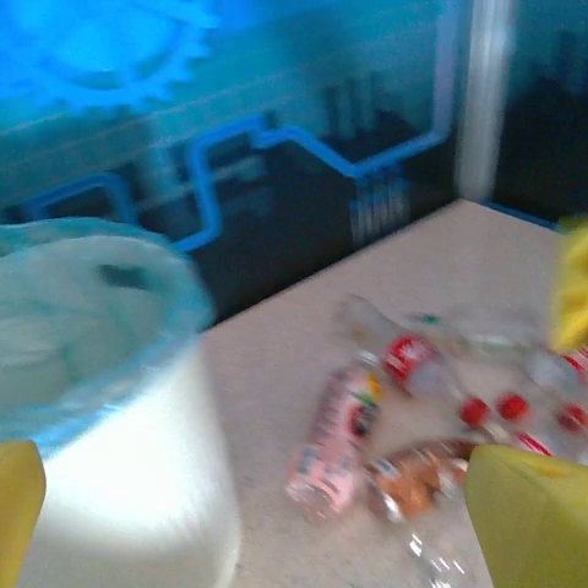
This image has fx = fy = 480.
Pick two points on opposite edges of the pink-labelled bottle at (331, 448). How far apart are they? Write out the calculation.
Actual size ≈ 17.7 cm
Opposite edges: (316, 517), (351, 363)
Apparent size = √((351 - 316)² + (517 - 363)²) = 158 px
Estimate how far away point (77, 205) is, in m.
0.60
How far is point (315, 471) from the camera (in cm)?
46.3
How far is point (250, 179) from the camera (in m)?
0.70
